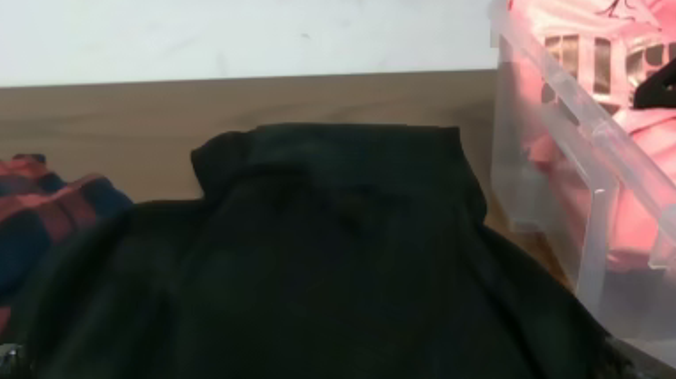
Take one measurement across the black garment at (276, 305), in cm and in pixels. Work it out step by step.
Physical size ≈ 26.5 cm
Opposite edges: (16, 305), (577, 305)
Size in the image = 577 - 16 = 561 px
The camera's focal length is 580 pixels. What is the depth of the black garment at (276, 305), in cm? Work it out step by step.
Depth = focal length × physical size / size in the image = 580 × 26.5 / 561 = 27.4 cm
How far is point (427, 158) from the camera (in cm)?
39.6
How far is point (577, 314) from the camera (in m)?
0.276
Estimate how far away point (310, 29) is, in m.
0.589
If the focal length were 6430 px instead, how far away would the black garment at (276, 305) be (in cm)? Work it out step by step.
Depth = focal length × physical size / size in the image = 6430 × 26.5 / 561 = 303.7 cm
